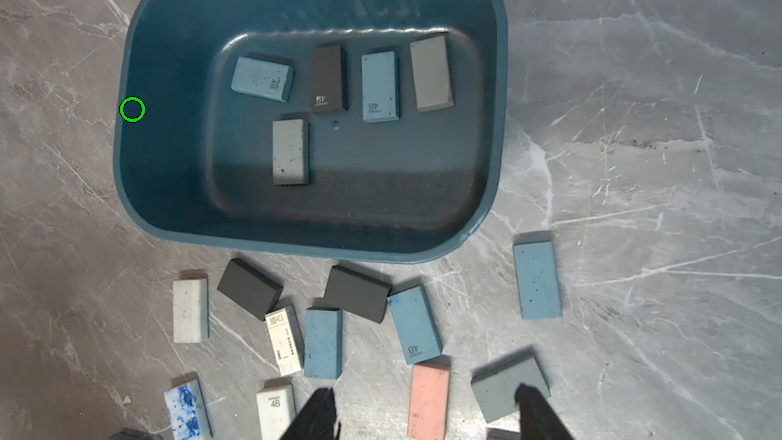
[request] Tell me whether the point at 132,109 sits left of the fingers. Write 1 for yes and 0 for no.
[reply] 1
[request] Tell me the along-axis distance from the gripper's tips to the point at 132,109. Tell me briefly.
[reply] Roughly 7.1 inches ahead of the tips.
